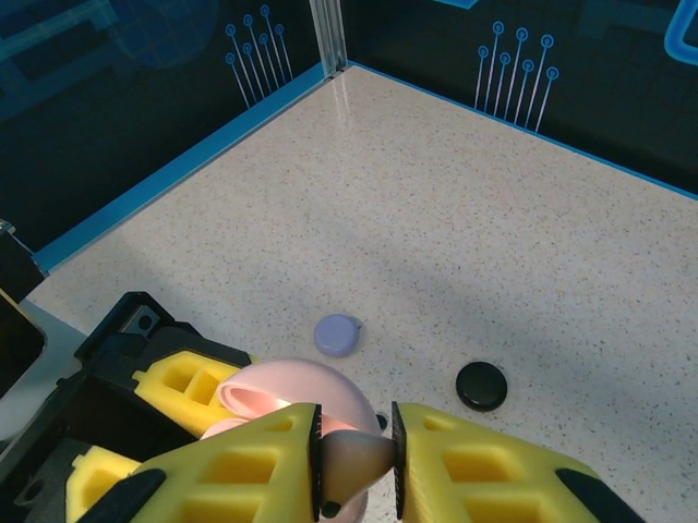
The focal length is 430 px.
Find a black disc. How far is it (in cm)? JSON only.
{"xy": [481, 385], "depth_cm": 41.5}
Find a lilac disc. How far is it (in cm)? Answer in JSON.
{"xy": [338, 332], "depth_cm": 46.8}
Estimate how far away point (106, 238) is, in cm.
63.0
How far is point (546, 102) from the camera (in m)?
0.619
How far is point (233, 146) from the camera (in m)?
0.718
